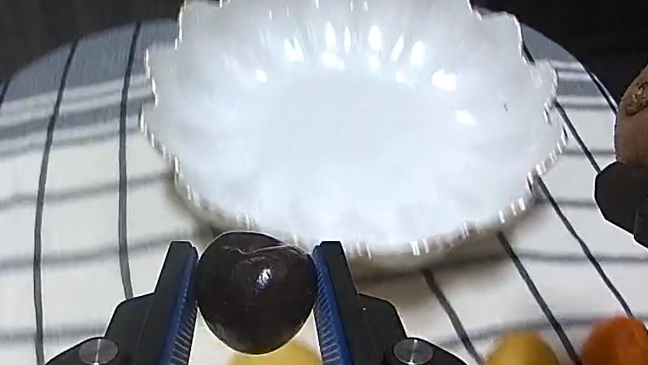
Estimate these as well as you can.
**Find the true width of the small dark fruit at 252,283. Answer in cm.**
About 2.7cm.

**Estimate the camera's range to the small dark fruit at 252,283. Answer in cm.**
About 10.6cm.

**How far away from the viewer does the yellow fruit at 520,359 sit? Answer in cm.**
About 21.7cm.

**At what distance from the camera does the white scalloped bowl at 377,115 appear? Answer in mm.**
About 384mm.

